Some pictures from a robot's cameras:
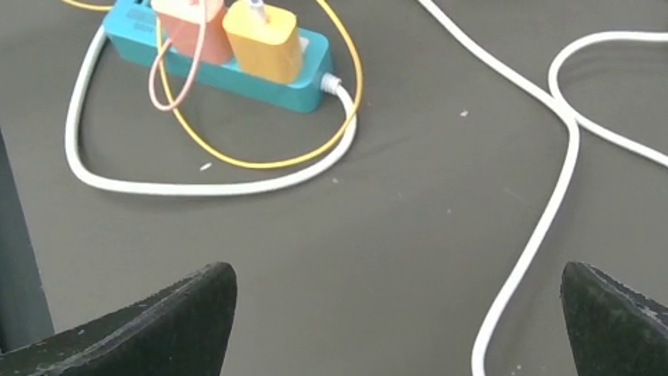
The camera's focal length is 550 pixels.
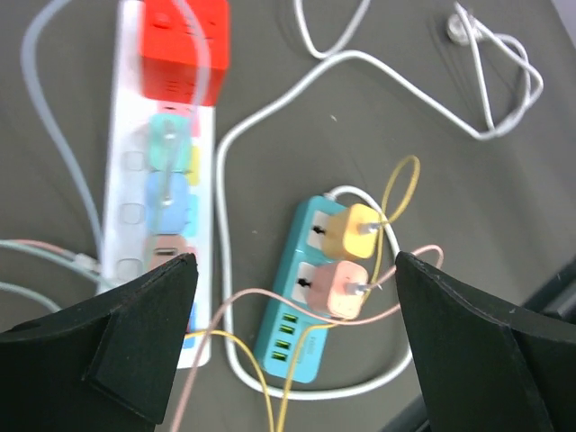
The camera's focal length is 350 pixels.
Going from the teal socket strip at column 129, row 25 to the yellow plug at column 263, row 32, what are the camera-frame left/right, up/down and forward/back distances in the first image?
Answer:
right by 4.3 in, down by 0.8 in, back by 2.0 in
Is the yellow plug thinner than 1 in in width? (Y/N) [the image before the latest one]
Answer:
N
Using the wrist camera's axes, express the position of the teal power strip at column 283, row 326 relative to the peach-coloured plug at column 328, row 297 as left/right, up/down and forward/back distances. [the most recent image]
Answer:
left by 1.4 in, down by 1.2 in, forward by 1.0 in
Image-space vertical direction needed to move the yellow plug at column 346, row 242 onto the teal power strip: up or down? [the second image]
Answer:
down
